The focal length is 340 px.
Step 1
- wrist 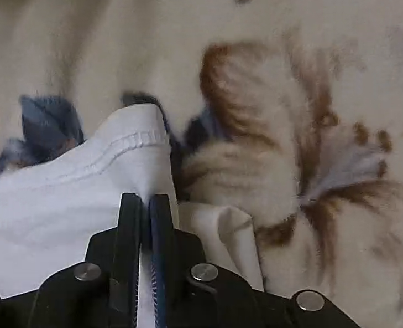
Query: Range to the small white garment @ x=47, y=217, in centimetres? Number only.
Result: 16.9
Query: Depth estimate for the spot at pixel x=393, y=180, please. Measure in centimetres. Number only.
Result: 14.5
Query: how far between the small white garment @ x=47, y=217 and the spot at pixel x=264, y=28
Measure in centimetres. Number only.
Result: 14.9
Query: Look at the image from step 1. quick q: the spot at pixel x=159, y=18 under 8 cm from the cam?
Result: no
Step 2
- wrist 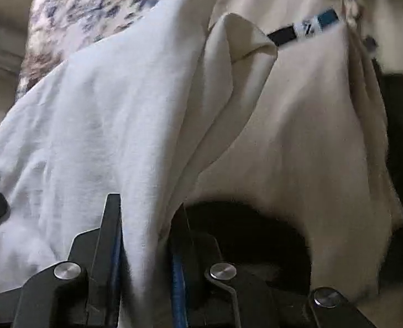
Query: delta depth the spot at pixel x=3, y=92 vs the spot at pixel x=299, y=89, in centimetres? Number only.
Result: 161.1
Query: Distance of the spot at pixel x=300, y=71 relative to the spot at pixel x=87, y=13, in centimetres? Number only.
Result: 66.7
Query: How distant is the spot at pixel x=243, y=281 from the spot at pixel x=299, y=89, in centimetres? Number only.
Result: 13.8
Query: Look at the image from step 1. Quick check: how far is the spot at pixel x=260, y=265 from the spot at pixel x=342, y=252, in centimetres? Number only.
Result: 4.1
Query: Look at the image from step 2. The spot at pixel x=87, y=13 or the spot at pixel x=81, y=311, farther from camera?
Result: spot at pixel x=87, y=13
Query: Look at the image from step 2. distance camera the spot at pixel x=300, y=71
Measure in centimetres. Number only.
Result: 18.9
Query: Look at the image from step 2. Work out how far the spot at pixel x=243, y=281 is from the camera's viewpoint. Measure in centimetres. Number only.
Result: 7.1
